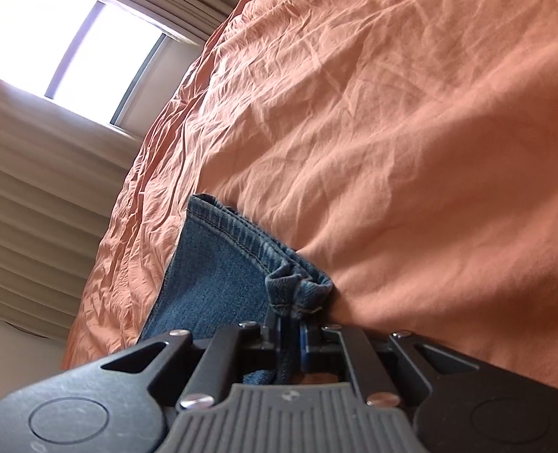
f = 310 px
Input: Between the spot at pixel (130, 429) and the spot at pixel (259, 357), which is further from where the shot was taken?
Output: the spot at pixel (259, 357)
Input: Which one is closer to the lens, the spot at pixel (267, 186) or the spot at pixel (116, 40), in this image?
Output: the spot at pixel (267, 186)
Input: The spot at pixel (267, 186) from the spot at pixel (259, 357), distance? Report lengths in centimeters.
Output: about 13.4 cm
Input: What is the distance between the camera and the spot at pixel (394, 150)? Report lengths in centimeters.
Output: about 12.5 cm
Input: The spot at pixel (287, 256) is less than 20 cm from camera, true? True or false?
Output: true
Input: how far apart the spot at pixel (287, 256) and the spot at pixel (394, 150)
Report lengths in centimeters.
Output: about 6.9 cm
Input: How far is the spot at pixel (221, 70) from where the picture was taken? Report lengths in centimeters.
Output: about 44.8 cm
